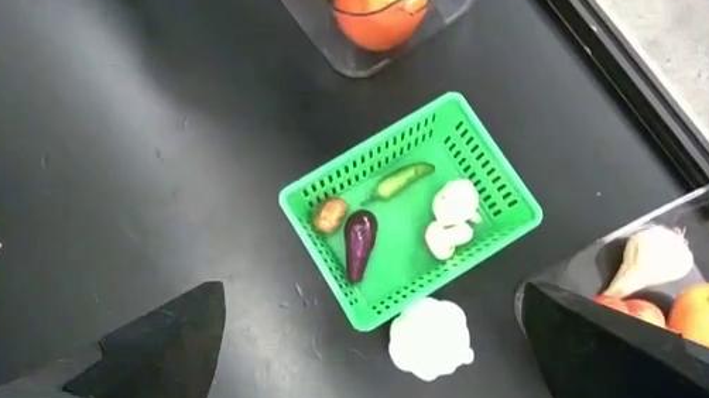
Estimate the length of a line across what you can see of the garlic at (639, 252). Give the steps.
Real span ≈ 3.9 cm
Endpoints: (634, 234), (650, 285)
Span in pixels = √((650 − 634)² + (285 − 234)²) = 53 px
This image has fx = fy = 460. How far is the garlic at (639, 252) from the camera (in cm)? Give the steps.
Depth = focal length × real span ÷ span in pixels = 460 × 3.9 ÷ 53 = 33.8 cm
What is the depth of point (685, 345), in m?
0.073
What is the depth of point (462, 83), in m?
0.397
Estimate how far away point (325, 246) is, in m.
0.361
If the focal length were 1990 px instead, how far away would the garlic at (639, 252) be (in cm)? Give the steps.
Depth = focal length × real span ÷ span in pixels = 1990 × 3.9 ÷ 53 = 146.4 cm
